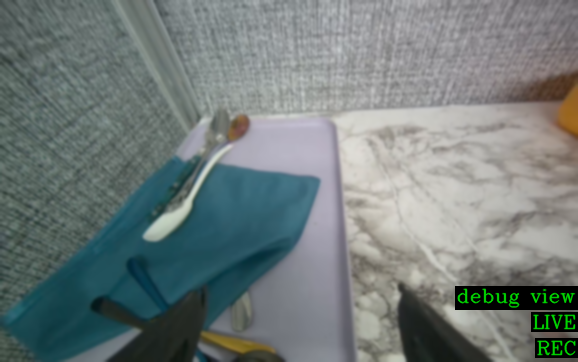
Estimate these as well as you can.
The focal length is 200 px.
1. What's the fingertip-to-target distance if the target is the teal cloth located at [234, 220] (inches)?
around 6.7 in
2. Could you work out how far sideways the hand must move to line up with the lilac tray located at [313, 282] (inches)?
right by 0.7 in
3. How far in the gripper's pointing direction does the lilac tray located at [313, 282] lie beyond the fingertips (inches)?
around 3.1 in
